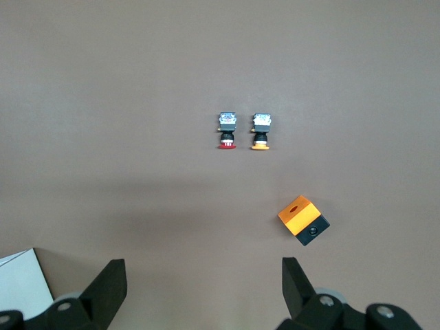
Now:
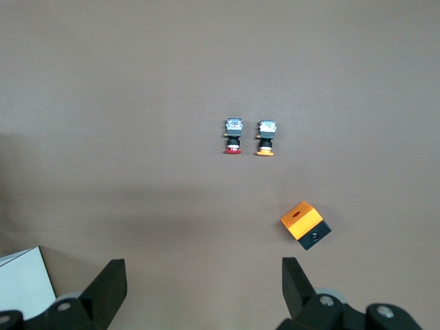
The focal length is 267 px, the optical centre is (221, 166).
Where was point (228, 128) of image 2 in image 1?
[221, 122]
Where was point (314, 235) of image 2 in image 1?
[312, 230]
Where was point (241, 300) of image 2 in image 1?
[240, 296]
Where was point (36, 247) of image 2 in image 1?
[31, 249]
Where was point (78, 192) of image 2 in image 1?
[70, 193]
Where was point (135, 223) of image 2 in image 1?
[130, 222]
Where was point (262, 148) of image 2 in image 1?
[257, 142]
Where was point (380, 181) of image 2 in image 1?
[380, 173]
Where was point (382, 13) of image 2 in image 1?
out of view
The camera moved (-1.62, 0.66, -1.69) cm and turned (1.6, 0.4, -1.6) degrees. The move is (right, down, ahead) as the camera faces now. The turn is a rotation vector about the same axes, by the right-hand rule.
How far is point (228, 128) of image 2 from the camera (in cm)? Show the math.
Match in image 1: (221, 122)
Lens distortion: small
Corrected for the turn = (221, 122) rotated by (-1.6, -0.4, 1.6) degrees = (220, 130)
Disparity in x = 220 - 228 = -8 px, too small to triangulate
Estimated depth ≈ 58.9 cm
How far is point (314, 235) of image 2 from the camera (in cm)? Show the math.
Match in image 1: (312, 230)
Lens distortion: small
Corrected for the turn = (312, 230) rotated by (-1.6, -0.4, 1.6) degrees = (309, 240)
Disparity in x = 309 - 314 = -5 px, too small to triangulate
Estimated depth ≈ 56.1 cm
